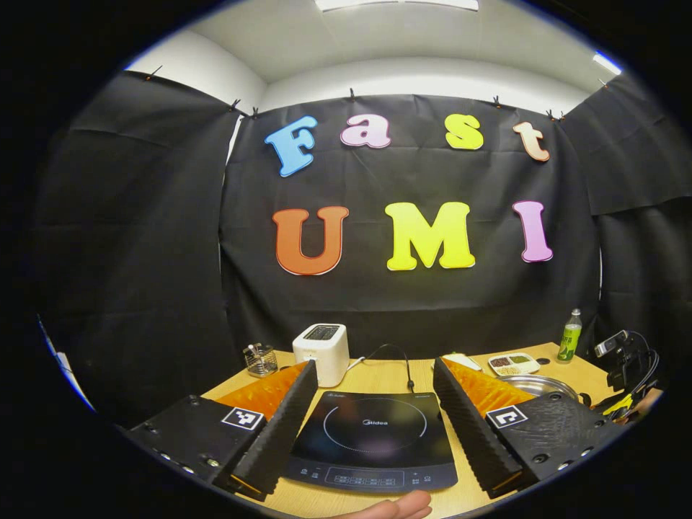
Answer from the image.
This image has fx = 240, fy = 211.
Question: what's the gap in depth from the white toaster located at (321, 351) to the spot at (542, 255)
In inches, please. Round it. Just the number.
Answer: 6

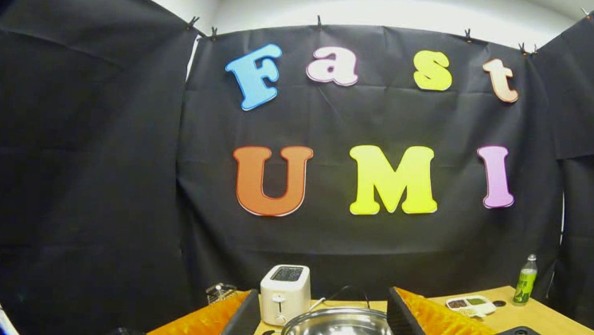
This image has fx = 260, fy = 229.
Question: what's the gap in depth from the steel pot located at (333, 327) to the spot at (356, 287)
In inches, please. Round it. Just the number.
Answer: 15

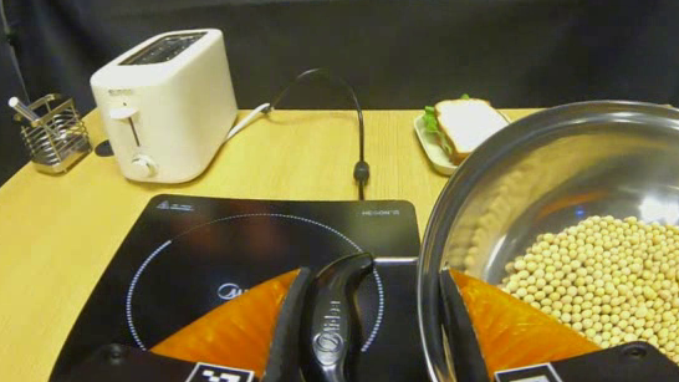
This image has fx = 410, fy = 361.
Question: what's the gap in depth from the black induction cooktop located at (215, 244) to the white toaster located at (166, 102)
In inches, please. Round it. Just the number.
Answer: 3

